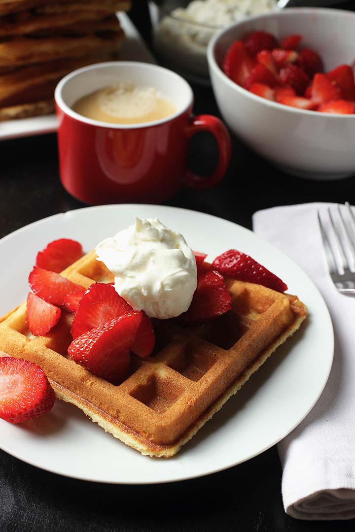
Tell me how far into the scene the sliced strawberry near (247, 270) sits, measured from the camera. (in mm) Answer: 539 millimeters.
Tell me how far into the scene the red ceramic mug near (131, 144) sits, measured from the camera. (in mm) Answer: 603 millimeters.
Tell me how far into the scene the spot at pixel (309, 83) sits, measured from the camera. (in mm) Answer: 680 millimeters.
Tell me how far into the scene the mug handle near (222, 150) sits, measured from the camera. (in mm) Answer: 634 millimeters.
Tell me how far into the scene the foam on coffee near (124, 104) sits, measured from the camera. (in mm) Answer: 644 millimeters.
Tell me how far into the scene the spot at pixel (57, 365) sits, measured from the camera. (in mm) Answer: 486 millimeters.
